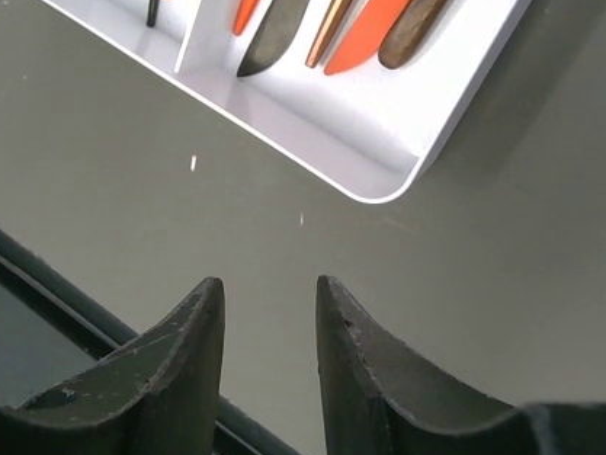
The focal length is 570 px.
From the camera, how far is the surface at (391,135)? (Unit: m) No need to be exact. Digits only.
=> 0.22
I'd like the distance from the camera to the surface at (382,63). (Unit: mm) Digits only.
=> 211
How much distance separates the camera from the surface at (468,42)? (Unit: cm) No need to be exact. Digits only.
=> 20
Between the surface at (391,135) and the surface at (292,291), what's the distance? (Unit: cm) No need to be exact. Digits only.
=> 9
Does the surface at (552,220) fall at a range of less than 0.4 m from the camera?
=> yes
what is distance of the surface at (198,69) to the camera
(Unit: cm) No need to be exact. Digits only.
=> 23
